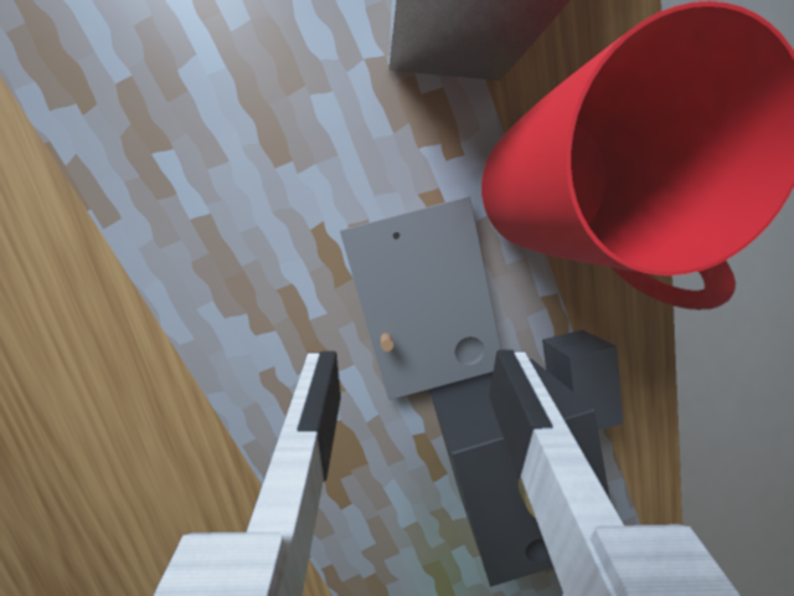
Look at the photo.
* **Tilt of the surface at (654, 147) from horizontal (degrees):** 88
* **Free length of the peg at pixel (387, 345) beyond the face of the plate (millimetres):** 13
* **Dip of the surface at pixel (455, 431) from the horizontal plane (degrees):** 90
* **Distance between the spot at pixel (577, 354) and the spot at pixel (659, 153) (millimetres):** 114
